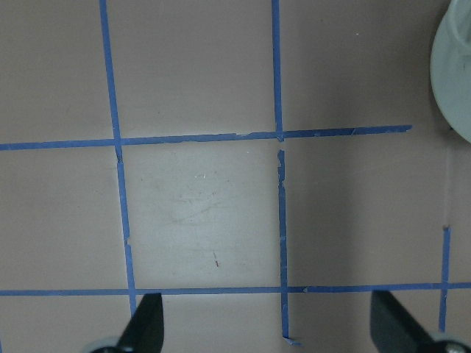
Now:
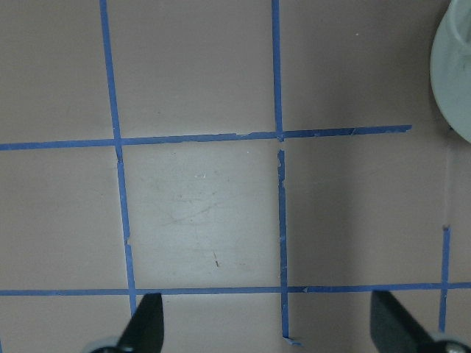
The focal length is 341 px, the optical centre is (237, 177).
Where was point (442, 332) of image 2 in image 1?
[442, 332]
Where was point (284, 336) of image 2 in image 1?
[284, 336]
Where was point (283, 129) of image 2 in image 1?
[283, 129]
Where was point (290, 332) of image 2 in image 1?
[290, 332]
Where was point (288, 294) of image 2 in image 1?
[288, 294]
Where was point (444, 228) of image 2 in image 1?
[445, 228]
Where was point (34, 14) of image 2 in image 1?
[33, 14]
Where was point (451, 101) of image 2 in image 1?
[451, 101]
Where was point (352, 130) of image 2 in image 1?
[352, 130]
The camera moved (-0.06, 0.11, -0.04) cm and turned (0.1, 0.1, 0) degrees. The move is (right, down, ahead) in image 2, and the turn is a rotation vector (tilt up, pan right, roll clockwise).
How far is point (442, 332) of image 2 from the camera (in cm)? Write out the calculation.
Same point in image 1: (442, 332)
Lens distortion: small
Corrected for the turn = (442, 332) rotated by (-0.1, -0.1, 0) degrees = (441, 333)
Disparity in x = 441 − 442 = -1 px, too small to triangulate
Depth by eye ≈ 52.2 cm
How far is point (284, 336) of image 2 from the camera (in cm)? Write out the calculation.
Same point in image 1: (284, 336)
Lens distortion: small
Corrected for the turn = (284, 336) rotated by (-0.1, -0.1, 0) degrees = (283, 337)
Disparity in x = 283 − 284 = -1 px, too small to triangulate
Depth by eye ≈ 53.6 cm
